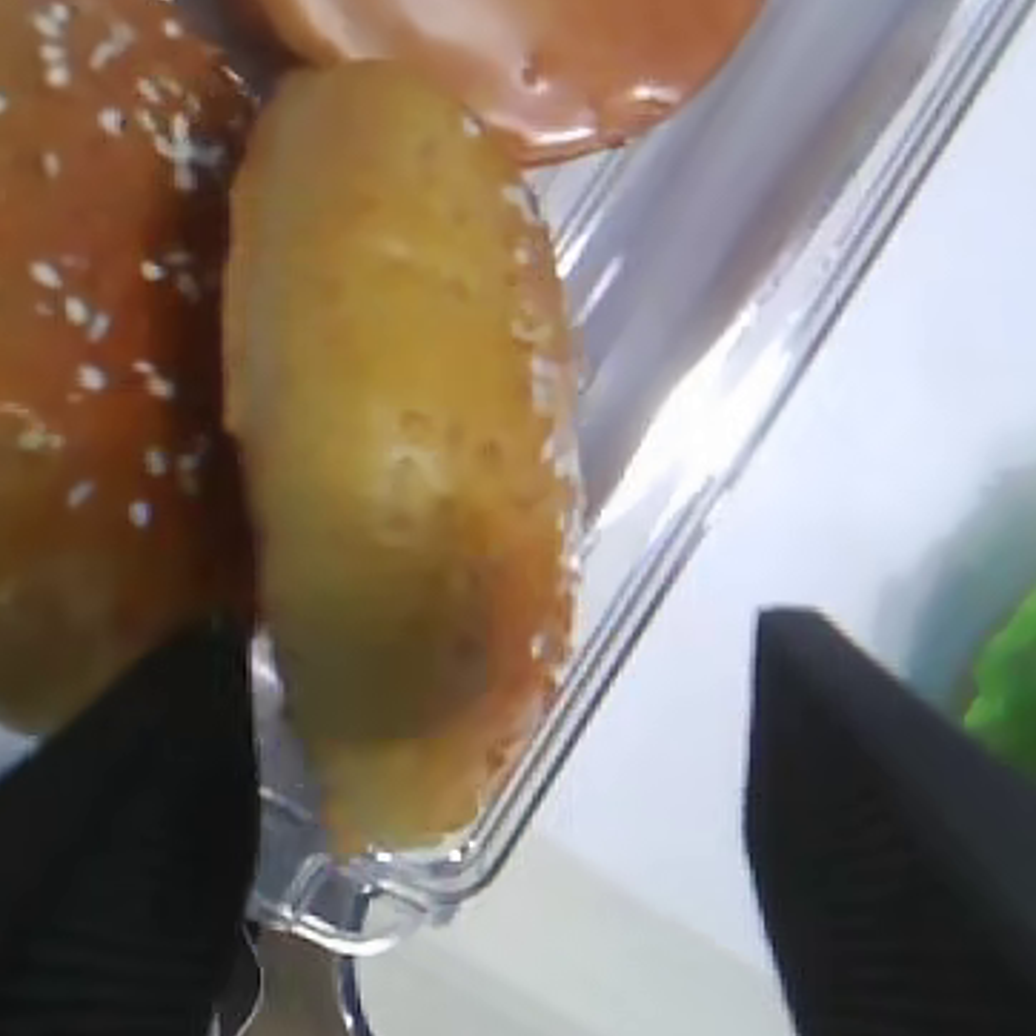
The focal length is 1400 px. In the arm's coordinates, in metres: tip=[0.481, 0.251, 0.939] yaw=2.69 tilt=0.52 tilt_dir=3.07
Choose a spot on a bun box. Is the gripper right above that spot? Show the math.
Bun box: pixel (917, 95)
Spot straight below the gripper: (420, 706)
Error right in the image: about 0.125 m
Error up in the image: about 0.063 m
Image right, in the arm's axes = (cos(yaw), sin(yaw)) = (cos(2.69), sin(2.69)) = (-0.900, 0.436)
Image up, in the arm's axes = (-sin(yaw), cos(yaw)) = (-0.436, -0.900)
Move = error right * image right + error up * image up = 0.125 * (-0.900, 0.436) + 0.063 * (-0.436, -0.900) = (-0.140, -0.002) m
New position = tip + move = (0.481, 0.251) + (-0.140, -0.002) = (0.341, 0.249) m
Distance to move = sqrt((-0.140)^2 + (-0.002)^2) = 0.140 m
Lined up (within 0.02 m)? 0.140 >= 0.02, so no
